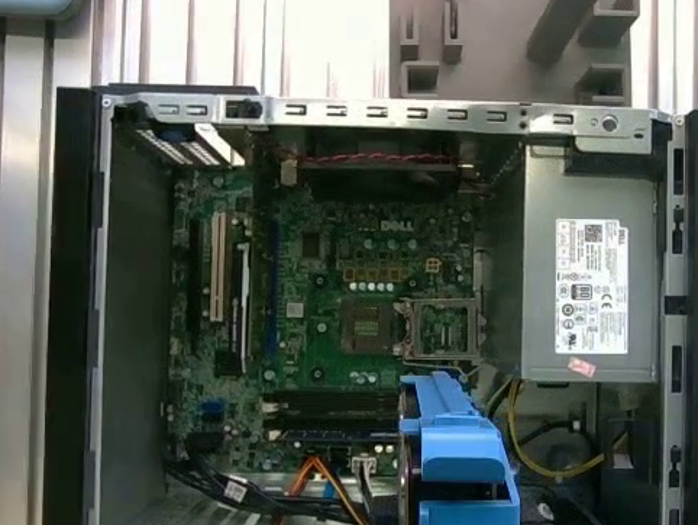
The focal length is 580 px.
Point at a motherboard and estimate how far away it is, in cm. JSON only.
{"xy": [310, 298], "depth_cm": 46.6}
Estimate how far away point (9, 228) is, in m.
0.476
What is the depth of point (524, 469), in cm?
46.7
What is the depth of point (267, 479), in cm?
45.9
